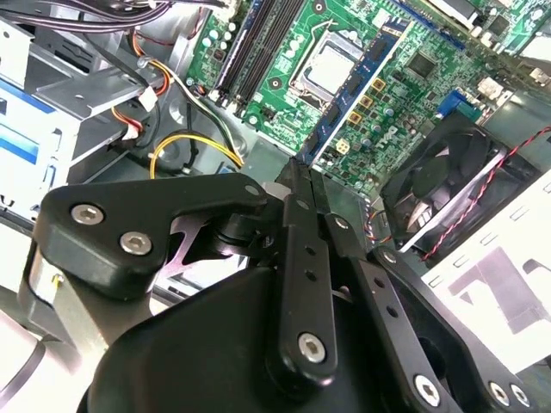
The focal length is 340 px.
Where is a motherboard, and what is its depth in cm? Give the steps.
Position in the image: (289, 53)
Opposite edges: (209, 97), (508, 97)
Size in the image = 508 - 209 = 299 px
Physical size ≈ 26.3 cm
Depth = focal length · physical size / size in the image = 340 · 26.3 / 299 = 29.9 cm
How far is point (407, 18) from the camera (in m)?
0.288
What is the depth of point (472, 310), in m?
0.230
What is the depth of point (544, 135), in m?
0.205
